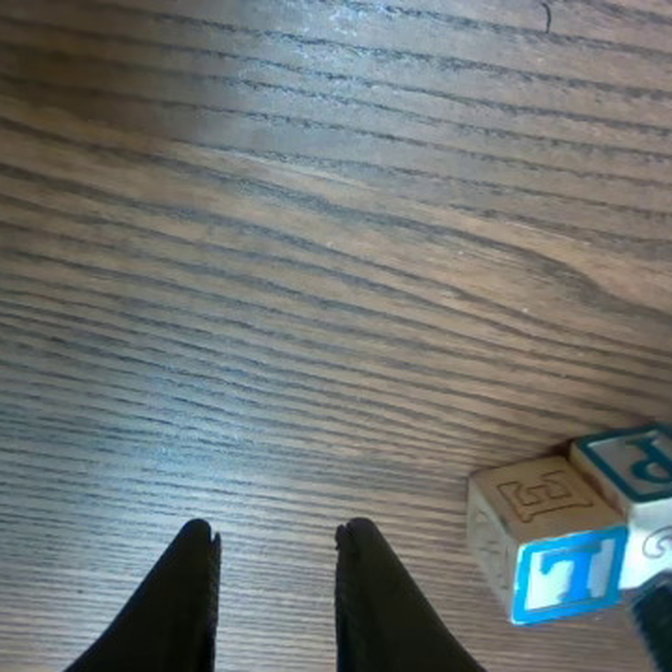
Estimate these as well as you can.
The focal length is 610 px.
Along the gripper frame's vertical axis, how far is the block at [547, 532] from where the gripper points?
down 0.039 meters
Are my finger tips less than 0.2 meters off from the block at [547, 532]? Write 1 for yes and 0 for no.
1
